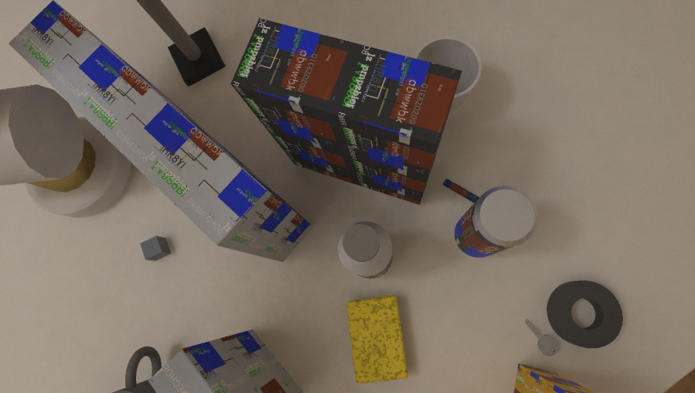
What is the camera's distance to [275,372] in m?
0.45

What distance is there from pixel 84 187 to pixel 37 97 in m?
0.13

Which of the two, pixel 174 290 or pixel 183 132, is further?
pixel 174 290

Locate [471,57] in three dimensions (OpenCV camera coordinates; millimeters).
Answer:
(131, -147, 444)

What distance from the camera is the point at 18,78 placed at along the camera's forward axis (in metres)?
0.61

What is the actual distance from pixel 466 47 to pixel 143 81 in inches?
12.43

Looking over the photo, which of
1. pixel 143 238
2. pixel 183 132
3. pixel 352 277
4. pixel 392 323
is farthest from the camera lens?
pixel 143 238

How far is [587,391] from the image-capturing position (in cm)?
35.6

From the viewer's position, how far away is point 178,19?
0.60 metres

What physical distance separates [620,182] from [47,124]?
62.8 centimetres

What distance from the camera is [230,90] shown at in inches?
22.21

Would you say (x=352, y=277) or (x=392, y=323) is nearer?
(x=392, y=323)

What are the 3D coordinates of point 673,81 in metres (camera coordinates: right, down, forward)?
(0.389, -0.138, 0.502)

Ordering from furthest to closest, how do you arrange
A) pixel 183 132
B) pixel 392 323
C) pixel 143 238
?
pixel 143 238, pixel 392 323, pixel 183 132

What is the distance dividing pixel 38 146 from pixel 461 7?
1.695 feet

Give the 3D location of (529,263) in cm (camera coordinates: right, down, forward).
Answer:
(20.6, 7.5, 47.5)

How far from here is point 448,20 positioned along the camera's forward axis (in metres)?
0.55

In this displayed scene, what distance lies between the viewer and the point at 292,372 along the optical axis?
0.48 m

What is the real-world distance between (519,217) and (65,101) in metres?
0.48

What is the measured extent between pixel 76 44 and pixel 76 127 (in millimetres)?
135

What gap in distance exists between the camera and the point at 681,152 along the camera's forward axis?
48.3 centimetres

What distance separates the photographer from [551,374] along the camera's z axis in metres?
0.42

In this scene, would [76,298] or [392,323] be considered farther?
[76,298]
